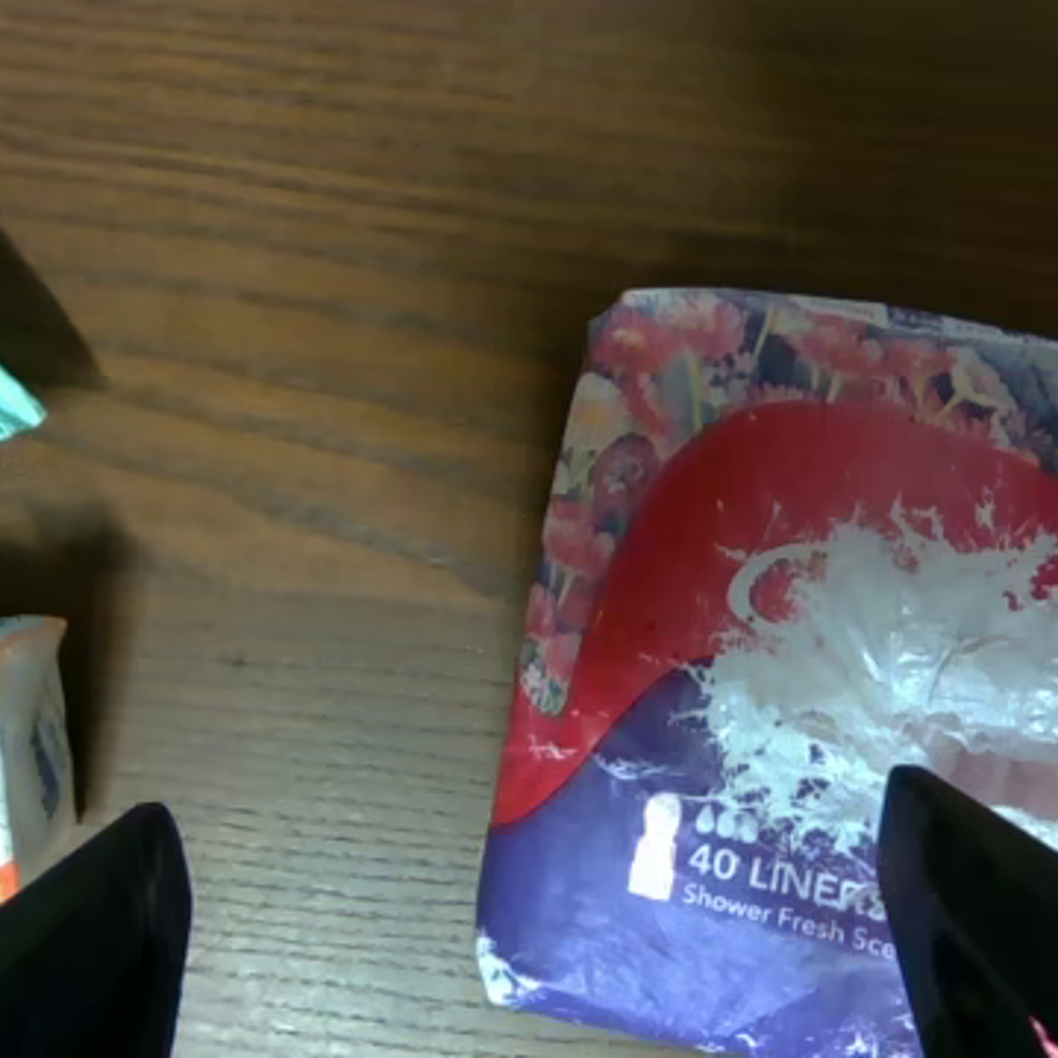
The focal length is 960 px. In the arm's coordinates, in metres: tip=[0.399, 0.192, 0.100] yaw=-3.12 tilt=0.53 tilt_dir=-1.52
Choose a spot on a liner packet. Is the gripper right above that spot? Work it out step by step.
Liner packet: pixel (956, 677)
Where the gripper would land: (510, 779)
Gap right in the image ≈ 0.065 m
Gap up in the image ≈ 0.018 m
Image right, in the arm's axes = (cos(yaw), sin(yaw)) = (cos(-3.12), sin(-3.12)) = (-1.000, -0.022)
Image up, in the arm's axes = (-sin(yaw), cos(yaw)) = (0.022, -1.000)
Move = gap right × image right + gap up × image up = 0.065 × (-1.000, -0.022) + 0.018 × (0.022, -1.000) = (-0.065, -0.019) m
Target = tip + move = (0.399, 0.192) + (-0.065, -0.019) = (0.334, 0.173) m
Distance to move = √((-0.065)² + (-0.019)²) = 0.068 m
Lined up (within 0.02 m)? 0.068 ≥ 0.02, so no
